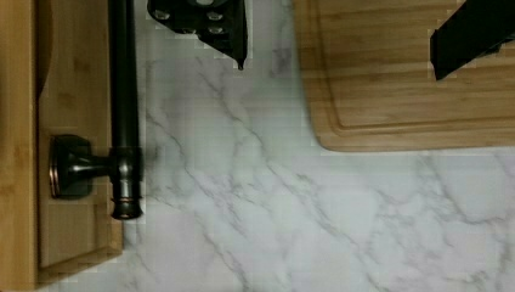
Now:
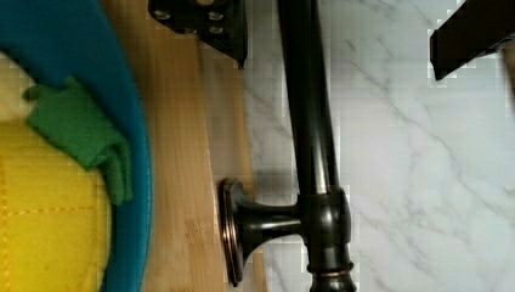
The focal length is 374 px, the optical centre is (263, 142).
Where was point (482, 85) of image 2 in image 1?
[287, 98]
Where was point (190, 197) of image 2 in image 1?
[18, 132]
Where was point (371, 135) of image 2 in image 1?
[209, 127]
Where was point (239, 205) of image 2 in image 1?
[69, 150]
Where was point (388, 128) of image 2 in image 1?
[221, 123]
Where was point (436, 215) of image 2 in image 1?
[249, 189]
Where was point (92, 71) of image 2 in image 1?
out of view
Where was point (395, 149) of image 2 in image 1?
[225, 138]
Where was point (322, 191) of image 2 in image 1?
[123, 147]
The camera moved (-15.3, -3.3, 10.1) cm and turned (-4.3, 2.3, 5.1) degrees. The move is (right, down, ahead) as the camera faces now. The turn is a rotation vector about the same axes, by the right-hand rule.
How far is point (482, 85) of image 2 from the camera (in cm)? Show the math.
Same point in image 1: (287, 98)
Lens distortion: small
With the camera's turn undone = (287, 98) rotated by (4.3, -2.3, -5.1) degrees = (267, 68)
Shift in x = 267 - 482 = -215 px
Pixels from centre = 267 - 263 = 4 px
Depth = (focal length * move right - pixels from centre * move ahead) / shift = (374 * (-15.3) - 4 * 10.1) / (-215) = (-5722.2 - 40.4) / (-215) = -5762.6 / (-215) = 26.8 cm
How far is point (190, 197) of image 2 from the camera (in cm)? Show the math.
Same point in image 1: (18, 132)
Lens distortion: small
With the camera's turn undone = (18, 132) rotated by (4.3, -2.3, -5.1) degrees = (-6, 126)
Shift in x = -6 - 190 = -196 px
Pixels from centre = -6 - 263 = -269 px
Depth = (focal length * move right - pixels from centre * move ahead) / shift = (374 * (-15.3) - (-269) * 10.1) / (-196) = (-5722.2 - (-2716.9)) / (-196) = -3005.3 / (-196) = 15.3 cm
